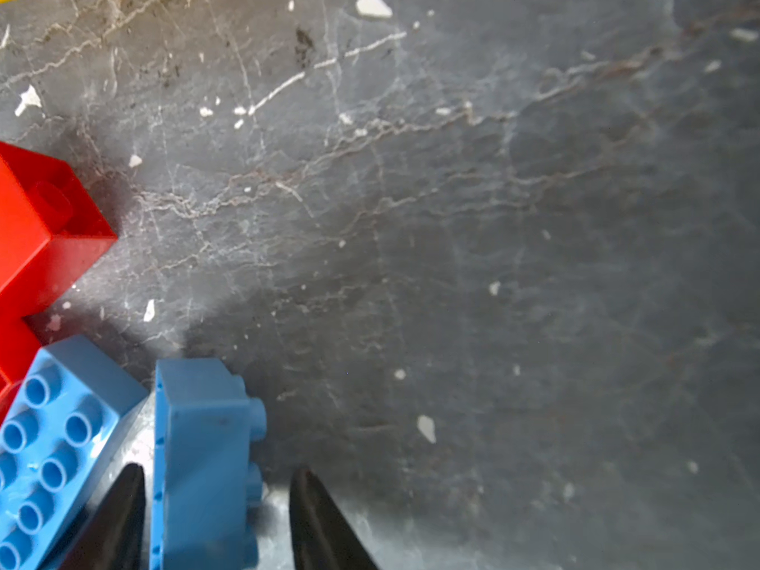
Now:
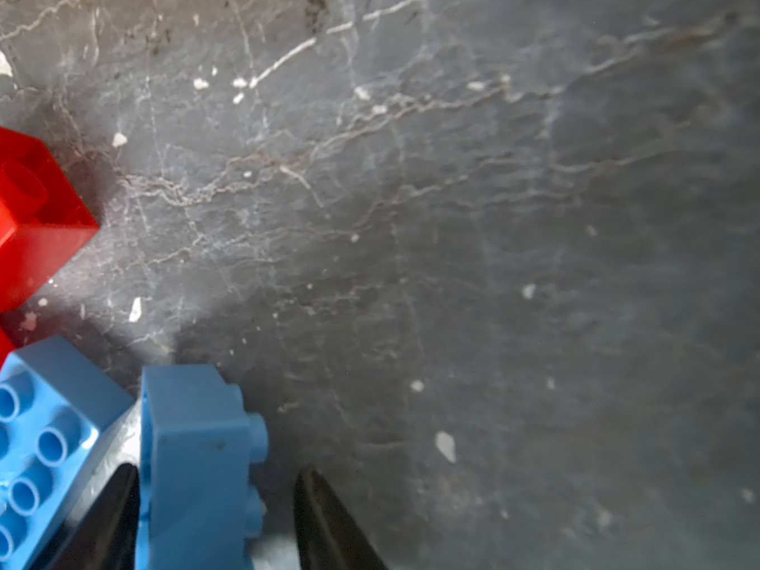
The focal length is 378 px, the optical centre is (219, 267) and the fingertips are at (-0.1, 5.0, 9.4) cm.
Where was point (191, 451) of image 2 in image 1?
[200, 427]
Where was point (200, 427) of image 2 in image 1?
[208, 406]
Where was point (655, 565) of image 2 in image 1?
[615, 532]
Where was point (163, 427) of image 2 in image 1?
[176, 405]
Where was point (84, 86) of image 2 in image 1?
[104, 115]
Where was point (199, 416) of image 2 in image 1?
[206, 398]
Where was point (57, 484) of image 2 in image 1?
[81, 464]
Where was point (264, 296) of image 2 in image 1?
[264, 297]
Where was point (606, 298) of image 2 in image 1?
[561, 293]
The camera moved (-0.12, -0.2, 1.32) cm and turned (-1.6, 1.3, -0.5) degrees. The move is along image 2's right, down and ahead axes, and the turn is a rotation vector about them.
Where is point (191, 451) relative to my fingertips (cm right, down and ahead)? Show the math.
Same point in image 1: (200, 427)
Lens distortion: small
Corrected for the turn = (200, 427) rotated by (1.6, -1.3, 0.5) degrees = (190, 415)
Shift in y = 415 - 451 = -36 px
Pixels from centre = 415 - 267 = 148 px
Depth = (focal length * move down - pixels from centre * move ahead) / shift = (378 * (-0.2) - 148 * 1.32) / (-36) = (-75.6 - 195.36) / (-36) = -270.96 / (-36) = 7.5 cm
Right of the camera: about -0.5 cm
Down from the camera: about 3.4 cm
From the fingertips = (right, down, depth) - fingertips = (-0.5, 3.4, 7.5) - (-0.1, 5.0, 9.4) = (-0.4, -1.6, -1.9) cm
Between the fingers? no
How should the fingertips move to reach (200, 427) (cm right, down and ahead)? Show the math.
Same point in image 1: (208, 406)
Lens distortion: small
Corrected for the turn = (208, 406) rotated by (1.6, -1.3, 0.5) degrees = (198, 394)
Shift in y = 394 - 427 = -33 px
Pixels from centre = 394 - 267 = 127 px
Depth = (focal length * move down - pixels from centre * move ahead) / shift = (378 * (-0.2) - 127 * 1.32) / (-33) = (-75.6 - 167.64) / (-33) = -243.24 / (-33) = 7.4 cm
Right of the camera: about -0.4 cm
Down from the camera: about 2.9 cm
From the fingertips = (right, down, depth) - fingertips = (-0.4, 2.9, 7.4) - (-0.1, 5.0, 9.4) = (-0.3, -2.1, -2.0) cm
Between the fingers? no
